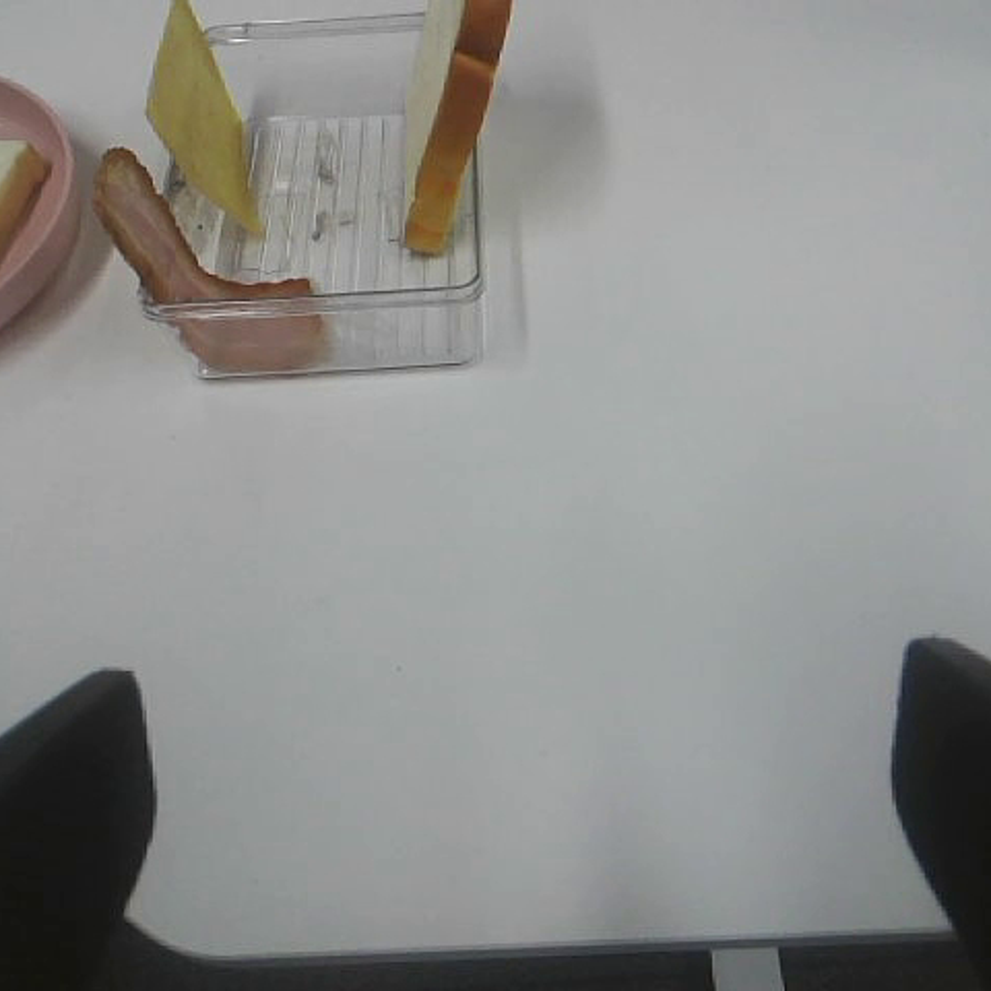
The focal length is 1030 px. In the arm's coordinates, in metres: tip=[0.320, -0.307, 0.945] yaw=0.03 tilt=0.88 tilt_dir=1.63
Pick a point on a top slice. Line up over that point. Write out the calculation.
Top slice: pixel (461, 40)
Where the gripper would land: (520, 920)
Error right in the image ≈ -0.017 m
Error up in the image ≈ 0.299 m
Image right, in the arm's axes = (cos(yaw), sin(yaw)) = (cos(0.03), sin(0.03)) = (1.000, 0.030)
Image up, in the arm's axes = (-sin(yaw), cos(yaw)) = (-0.030, 1.000)
Move = error right × image right + error up × image up = -0.017 × (1.000, 0.030) + 0.299 × (-0.030, 1.000) = (-0.026, 0.298) m
Goal = tip + move = (0.320, -0.307) + (-0.026, 0.298) = (0.294, -0.009) m
Distance to move = √((-0.026)² + 0.298²) = 0.299 m
Lined up before the move (within 0.02 m)? 0.299 ≥ 0.02, so no
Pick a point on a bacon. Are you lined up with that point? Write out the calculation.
Bacon: pixel (131, 211)
Where the gripper would land: (520, 920)
Error right in the image ≈ -0.141 m
Error up in the image ≈ 0.240 m
Image right, in the arm's axes = (cos(yaw), sin(yaw)) = (cos(0.03), sin(0.03)) = (1.000, 0.030)
Image up, in the arm's axes = (-sin(yaw), cos(yaw)) = (-0.030, 1.000)
Move = error right × image right + error up × image up = -0.141 × (1.000, 0.030) + 0.240 × (-0.030, 1.000) = (-0.148, 0.236) m
Goal = tip + move = (0.320, -0.307) + (-0.148, 0.236) = (0.172, -0.071) m
Distance to move = √((-0.148)² + 0.236²) = 0.279 m
Lined up (within 0.02 m)? 0.279 ≥ 0.02, so no
